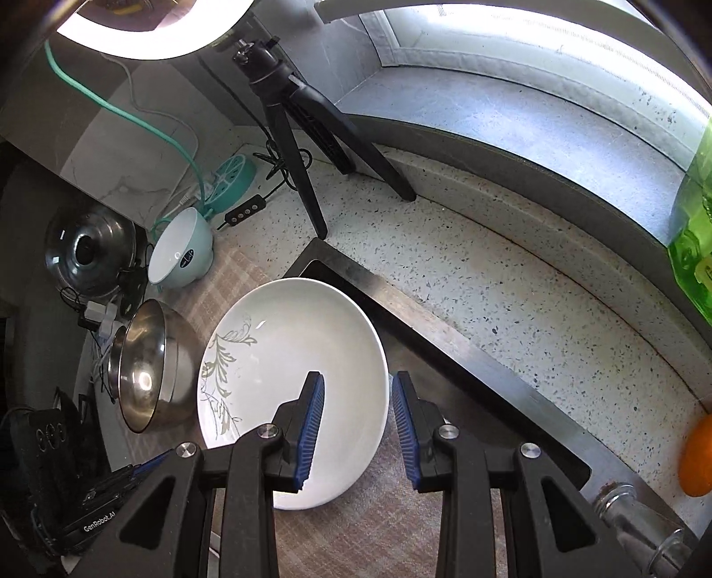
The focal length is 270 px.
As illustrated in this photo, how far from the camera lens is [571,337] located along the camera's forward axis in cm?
16.9

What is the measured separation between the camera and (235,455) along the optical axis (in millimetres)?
64

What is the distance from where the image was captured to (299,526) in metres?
0.170

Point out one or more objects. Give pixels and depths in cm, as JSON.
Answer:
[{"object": "white plate", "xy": [289, 379], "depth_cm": 21.9}]

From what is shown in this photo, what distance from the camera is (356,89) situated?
24.2 cm

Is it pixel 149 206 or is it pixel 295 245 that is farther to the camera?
pixel 149 206

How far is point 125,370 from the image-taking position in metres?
0.245

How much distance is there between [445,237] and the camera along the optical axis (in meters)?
0.240

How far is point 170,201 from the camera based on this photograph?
1.482 feet

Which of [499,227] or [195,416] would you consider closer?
[499,227]

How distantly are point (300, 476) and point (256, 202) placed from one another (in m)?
0.368

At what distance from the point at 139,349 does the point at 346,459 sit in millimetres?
283

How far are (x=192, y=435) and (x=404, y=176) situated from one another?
1.190ft

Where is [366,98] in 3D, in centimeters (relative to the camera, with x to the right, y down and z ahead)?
(1.0, -22.0, 22.7)

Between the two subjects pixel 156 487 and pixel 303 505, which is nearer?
pixel 156 487

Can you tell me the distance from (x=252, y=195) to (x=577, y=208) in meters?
0.425

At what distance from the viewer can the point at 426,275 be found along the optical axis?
236 millimetres

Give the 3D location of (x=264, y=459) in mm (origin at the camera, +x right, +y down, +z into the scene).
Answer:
(-27, 44, 68)
